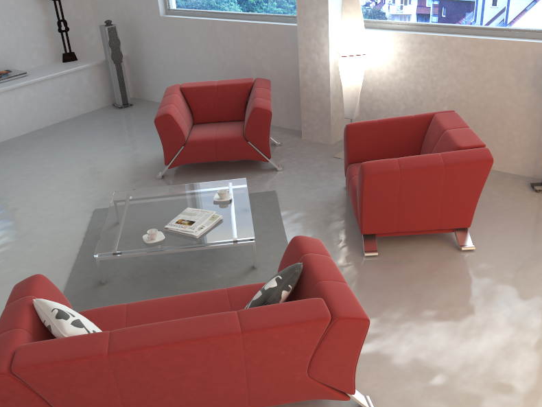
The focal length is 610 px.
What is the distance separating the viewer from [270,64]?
23.3 ft

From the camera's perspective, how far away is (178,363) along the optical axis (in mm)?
2713

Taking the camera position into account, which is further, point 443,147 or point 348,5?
point 348,5

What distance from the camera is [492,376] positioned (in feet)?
11.1

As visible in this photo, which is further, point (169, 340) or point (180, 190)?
point (180, 190)

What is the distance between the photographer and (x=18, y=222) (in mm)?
5516

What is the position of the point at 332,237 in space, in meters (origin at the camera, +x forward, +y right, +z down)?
(4.89, 0.49, 0.27)

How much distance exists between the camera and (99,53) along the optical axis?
8.88 meters

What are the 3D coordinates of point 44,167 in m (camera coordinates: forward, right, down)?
(6.70, -2.51, -0.40)

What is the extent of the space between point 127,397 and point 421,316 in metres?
1.97

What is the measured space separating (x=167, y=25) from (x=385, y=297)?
5.30 meters

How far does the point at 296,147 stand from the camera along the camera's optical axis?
6.73m

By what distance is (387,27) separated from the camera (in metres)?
6.10

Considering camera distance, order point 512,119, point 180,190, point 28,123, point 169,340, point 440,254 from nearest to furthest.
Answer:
point 169,340
point 440,254
point 180,190
point 512,119
point 28,123

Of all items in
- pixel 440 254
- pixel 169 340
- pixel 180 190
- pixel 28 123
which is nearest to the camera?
pixel 169 340

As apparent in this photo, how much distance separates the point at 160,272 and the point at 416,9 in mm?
3483

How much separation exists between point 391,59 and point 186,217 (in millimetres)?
2785

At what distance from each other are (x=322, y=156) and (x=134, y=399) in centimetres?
407

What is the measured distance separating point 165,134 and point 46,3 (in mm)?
3721

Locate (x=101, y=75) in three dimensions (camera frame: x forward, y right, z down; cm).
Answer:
(854, -239, -179)

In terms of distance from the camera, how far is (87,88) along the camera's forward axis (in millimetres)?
8419

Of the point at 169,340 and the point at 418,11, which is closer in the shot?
the point at 169,340

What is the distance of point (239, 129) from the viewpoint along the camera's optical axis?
6212mm
